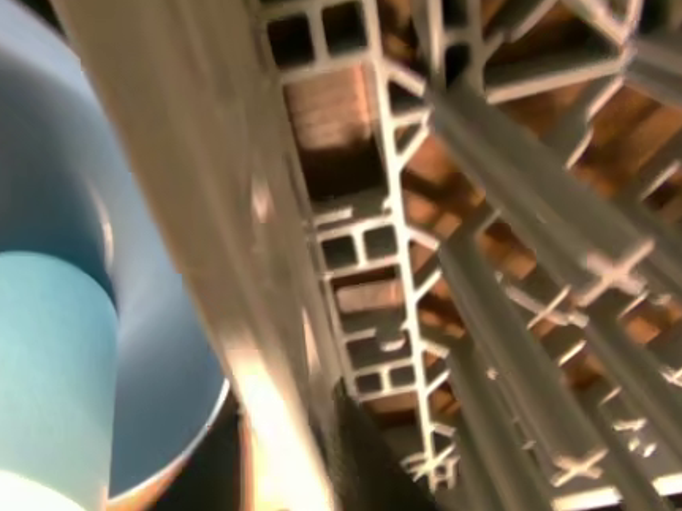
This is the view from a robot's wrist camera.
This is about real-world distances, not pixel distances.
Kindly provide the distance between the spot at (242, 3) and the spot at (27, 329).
The vector from the spot at (242, 3) to the spot at (27, 329) has a length of 105 mm.
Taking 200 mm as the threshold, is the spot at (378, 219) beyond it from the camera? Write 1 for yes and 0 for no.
0
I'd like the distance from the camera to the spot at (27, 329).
The distance between the camera and the spot at (27, 329) comes out to 136 mm.
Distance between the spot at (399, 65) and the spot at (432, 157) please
The distance of the spot at (399, 65) from the spot at (432, 157) is about 34 mm.
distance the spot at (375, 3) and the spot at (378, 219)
The distance from the spot at (375, 3) to the spot at (378, 219) is 61 mm.
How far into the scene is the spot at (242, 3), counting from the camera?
Relative to the camera, the spot at (242, 3) sits at a depth of 118 mm.
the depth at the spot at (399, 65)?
The scene depth at the spot at (399, 65) is 139 mm.
